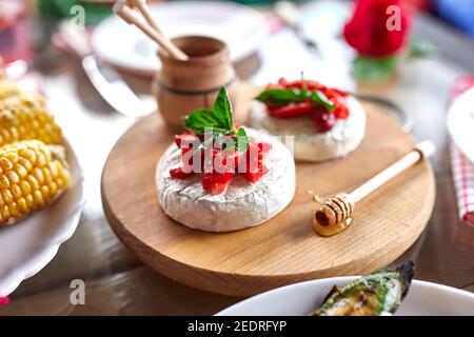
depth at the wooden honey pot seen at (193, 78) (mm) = 860
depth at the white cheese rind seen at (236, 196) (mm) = 757
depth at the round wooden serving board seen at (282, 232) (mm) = 767
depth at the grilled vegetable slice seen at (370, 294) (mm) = 672
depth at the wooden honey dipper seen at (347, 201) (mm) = 765
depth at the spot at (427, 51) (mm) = 1085
